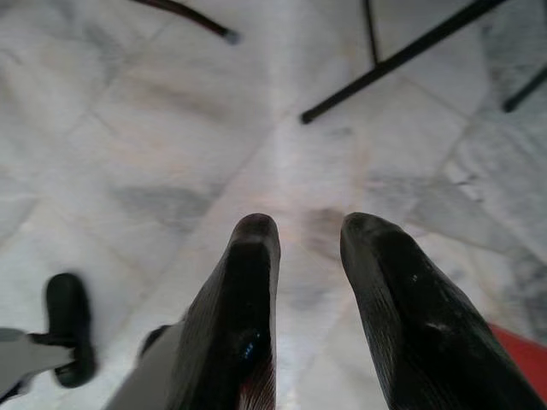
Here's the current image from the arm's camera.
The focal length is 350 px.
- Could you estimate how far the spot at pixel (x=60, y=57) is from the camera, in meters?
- 0.755m.
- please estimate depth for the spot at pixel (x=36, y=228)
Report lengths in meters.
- 0.652m.
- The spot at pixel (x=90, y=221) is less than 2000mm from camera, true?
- Yep.
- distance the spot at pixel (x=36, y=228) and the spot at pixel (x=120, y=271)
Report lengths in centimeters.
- 18.4cm.
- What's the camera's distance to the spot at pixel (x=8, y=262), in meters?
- 0.641m.
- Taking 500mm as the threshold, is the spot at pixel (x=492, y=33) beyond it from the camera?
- Yep.
